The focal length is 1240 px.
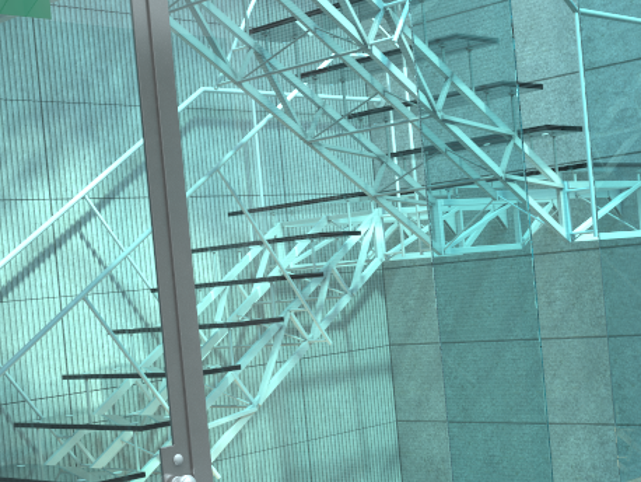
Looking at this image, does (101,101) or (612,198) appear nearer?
(101,101)

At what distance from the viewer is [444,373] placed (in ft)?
12.5

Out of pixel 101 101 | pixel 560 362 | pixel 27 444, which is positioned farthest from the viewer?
pixel 560 362

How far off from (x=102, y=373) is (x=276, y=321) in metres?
0.57

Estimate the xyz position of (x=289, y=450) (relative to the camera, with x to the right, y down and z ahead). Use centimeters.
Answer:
(-8, 57, 336)

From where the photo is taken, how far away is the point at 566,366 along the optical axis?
4.29 meters

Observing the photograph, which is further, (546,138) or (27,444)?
(546,138)

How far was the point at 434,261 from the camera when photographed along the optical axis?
3829 millimetres

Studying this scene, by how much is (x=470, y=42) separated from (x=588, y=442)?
1.54 meters

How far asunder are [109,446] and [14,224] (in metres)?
0.57

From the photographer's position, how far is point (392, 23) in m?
3.80

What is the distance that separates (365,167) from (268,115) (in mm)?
394

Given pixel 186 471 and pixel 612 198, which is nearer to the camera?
pixel 186 471

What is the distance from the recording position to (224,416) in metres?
3.21

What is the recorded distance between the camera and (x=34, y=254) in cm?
288

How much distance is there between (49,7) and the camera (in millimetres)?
2966

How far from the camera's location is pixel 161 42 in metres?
3.17

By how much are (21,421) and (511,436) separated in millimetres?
1498

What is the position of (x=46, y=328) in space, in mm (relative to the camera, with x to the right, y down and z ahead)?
(-625, 202, 2881)

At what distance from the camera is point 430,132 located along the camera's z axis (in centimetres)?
382

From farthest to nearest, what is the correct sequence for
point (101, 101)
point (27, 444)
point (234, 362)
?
point (234, 362) > point (101, 101) > point (27, 444)

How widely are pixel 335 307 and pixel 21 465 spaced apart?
1060mm

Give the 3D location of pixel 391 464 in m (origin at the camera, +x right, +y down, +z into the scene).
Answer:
(0.21, 0.66, 3.63)
